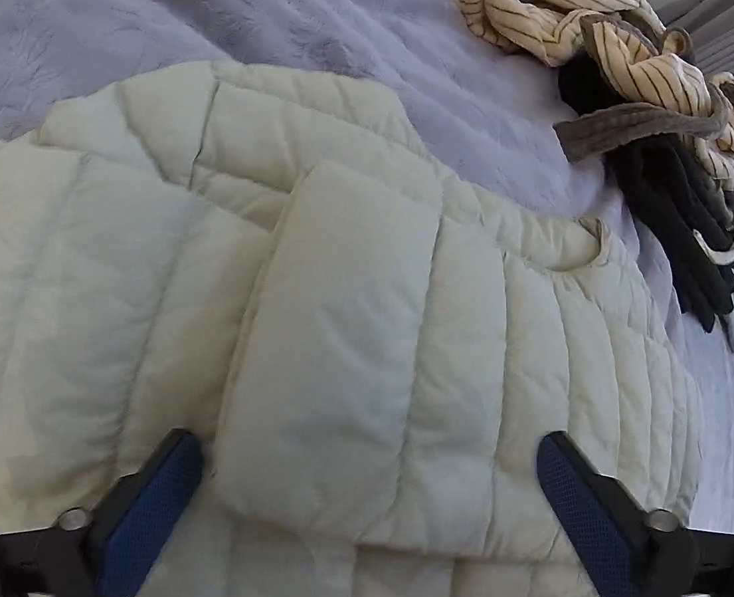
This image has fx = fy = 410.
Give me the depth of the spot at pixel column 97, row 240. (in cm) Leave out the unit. 10.1
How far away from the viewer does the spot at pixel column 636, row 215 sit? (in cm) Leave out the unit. 38.0
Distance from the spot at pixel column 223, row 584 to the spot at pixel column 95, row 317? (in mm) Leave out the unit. 86
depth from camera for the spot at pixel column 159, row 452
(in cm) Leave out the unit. 8.8
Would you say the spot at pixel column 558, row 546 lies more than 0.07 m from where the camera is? yes
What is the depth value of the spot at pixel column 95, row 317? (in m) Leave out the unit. 0.097
